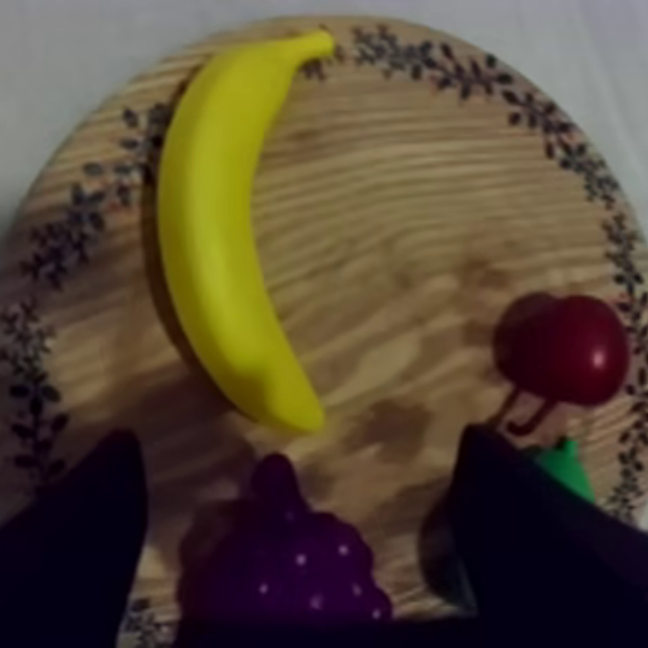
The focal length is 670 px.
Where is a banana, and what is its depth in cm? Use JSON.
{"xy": [236, 93], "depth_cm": 22.4}
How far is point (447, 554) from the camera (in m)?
0.28
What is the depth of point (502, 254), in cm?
29.9
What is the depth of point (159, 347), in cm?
25.4
